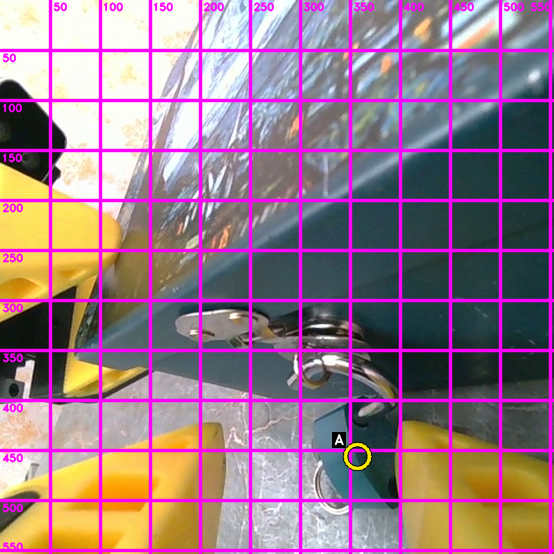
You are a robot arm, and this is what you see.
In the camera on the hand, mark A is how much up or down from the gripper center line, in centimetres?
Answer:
down 1.7
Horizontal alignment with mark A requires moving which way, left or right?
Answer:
right
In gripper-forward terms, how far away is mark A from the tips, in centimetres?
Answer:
1.1
